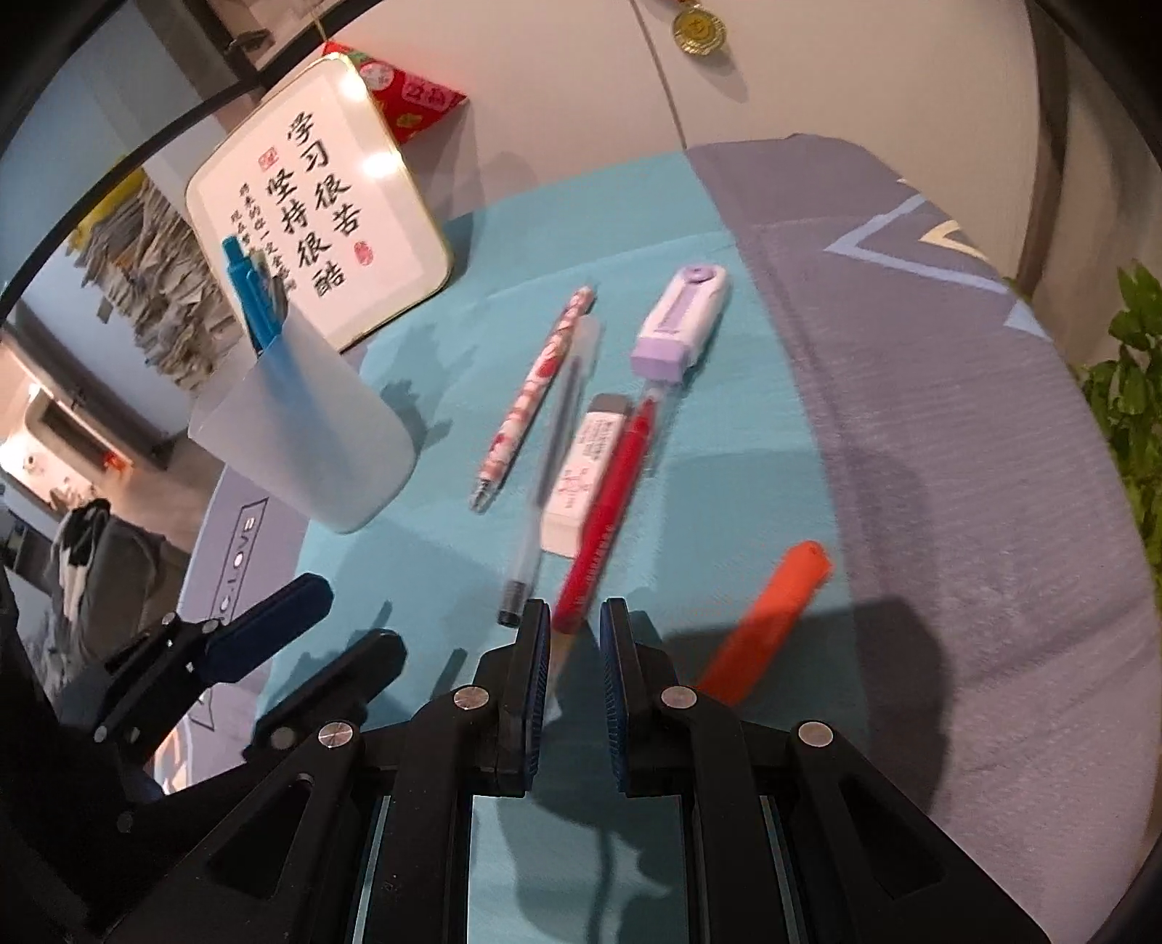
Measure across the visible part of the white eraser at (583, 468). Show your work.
Real span ≈ 5.6 cm
Edges: (552, 553), (605, 411)
Span in the image = sqrt((605 - 552)^2 + (553 - 411)^2) = 152 px
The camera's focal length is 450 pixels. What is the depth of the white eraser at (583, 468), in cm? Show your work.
Depth = focal length * real span / span in the image = 450 * 5.6 / 152 = 16.6 cm
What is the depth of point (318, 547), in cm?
20.7
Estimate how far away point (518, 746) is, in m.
0.07
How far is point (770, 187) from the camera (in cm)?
22.9
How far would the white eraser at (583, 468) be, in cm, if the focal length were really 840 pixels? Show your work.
Depth = focal length * real span / span in the image = 840 * 5.6 / 152 = 30.9 cm
